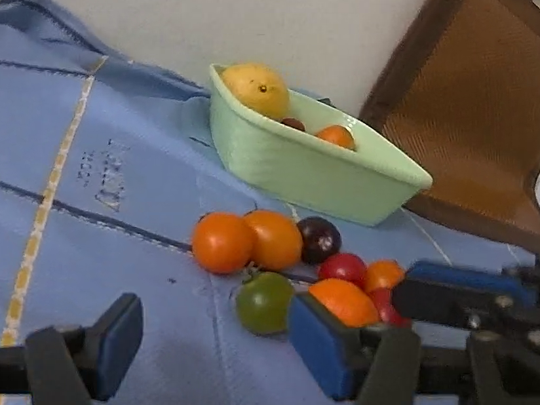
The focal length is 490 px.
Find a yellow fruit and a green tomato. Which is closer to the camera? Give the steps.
Yellow fruit: at (253, 84), depth ≈ 39.6 cm
Green tomato: at (261, 303), depth ≈ 20.0 cm
Depths: 20.0 < 39.6
Closer to the camera: green tomato
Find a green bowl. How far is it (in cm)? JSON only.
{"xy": [363, 185], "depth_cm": 33.4}
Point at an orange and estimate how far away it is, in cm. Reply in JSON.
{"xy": [356, 309], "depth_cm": 20.5}
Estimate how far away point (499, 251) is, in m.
0.45
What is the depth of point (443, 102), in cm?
53.3
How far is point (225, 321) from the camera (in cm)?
20.6
